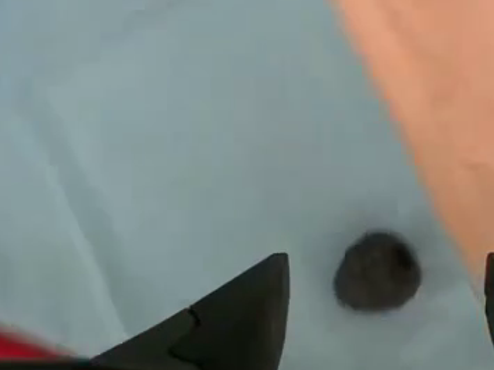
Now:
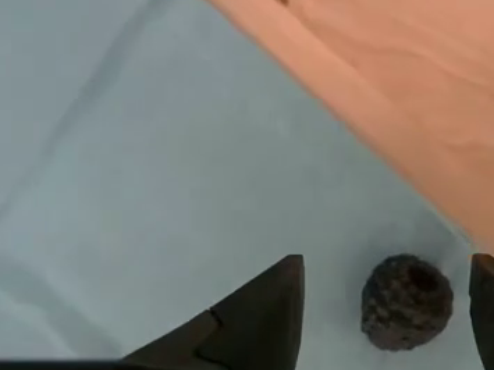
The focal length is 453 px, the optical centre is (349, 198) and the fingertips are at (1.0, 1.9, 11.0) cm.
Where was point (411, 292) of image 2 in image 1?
[392, 266]
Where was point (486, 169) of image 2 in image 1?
[487, 189]
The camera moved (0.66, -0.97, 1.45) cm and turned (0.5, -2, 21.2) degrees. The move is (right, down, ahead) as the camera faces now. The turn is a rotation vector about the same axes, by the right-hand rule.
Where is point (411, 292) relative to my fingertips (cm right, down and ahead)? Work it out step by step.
In image 1: (392, 266)
Lens distortion: small
Without the rotation = (392, 266) rotated by (-0.5, 2, -21.2) degrees = (430, 247)
Disparity in y = 247 - 292 = -45 px
Pixels from centre = 247 - 198 = 49 px
Depth = (focal length * move down - pixels from centre * move ahead) / disparity = (453 * (-0.97) - 49 * 1.45) / (-45) = (-439.41 - 71.05) / (-45) = -510.46 / (-45) = 11.3 cm
Right of the camera = (x - centre x) * depth / focal length = (411 - 349) * 11.3 / 453 = 1.5 cm
Down from the camera = (y - centre y) * depth / focal length = (292 - 198) * 11.3 / 453 = 2.3 cm
Offset = (right, down, depth) - fingertips = (1.5, 2.3, 11.3) - (1.0, 1.9, 11.0) = (0.5, 0.4, 0.3) cm
Is that point where the fingertips would close? yes
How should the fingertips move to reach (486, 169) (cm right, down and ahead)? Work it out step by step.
In image 1: (487, 189)
Lens distortion: small
Without the rotation = (487, 189) rotated by (-0.5, 2, -21.2) degrees = (492, 140)
Disparity in y = 140 - 169 = -29 px
Pixels from centre = 140 - 198 = -58 px
Depth = (focal length * move down - pixels from centre * move ahead) / disparity = (453 * (-0.97) - (-58) * 1.45) / (-29) = (-439.41 - (-84.1)) / (-29) = -355.31 / (-29) = 12.3 cm
Right of the camera = (x - centre x) * depth / focal length = (486 - 349) * 12.3 / 453 = 3.7 cm
Down from the camera = (y - centre y) * depth / focal length = (169 - 198) * 12.3 / 453 = -0.8 cm
Offset = (right, down, depth) - fingertips = (3.7, -0.8, 12.3) - (1.0, 1.9, 11.0) = (2.7, -2.7, 1.3) cm
Is that point where the fingertips would close? no
